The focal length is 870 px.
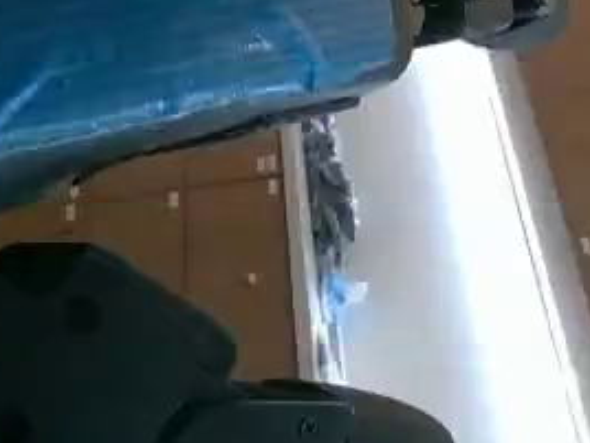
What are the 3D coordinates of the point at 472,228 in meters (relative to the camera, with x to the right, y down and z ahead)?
(0.478, 0.018, 2.291)

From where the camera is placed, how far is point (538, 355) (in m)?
2.055

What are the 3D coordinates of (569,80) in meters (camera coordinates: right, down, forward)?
(0.734, -0.379, 2.263)

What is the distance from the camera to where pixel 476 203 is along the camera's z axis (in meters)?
2.332

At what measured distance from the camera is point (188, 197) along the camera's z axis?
2.124 m

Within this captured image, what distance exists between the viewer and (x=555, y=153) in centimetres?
214.7

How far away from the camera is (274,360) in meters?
1.860

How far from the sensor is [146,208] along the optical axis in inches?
83.87

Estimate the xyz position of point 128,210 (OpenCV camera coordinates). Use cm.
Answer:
(-38.6, -2.3, 213.3)

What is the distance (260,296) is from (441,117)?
2.907ft

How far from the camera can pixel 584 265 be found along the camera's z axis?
195.6 cm

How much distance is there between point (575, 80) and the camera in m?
2.259

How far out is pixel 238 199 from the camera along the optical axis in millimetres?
2106
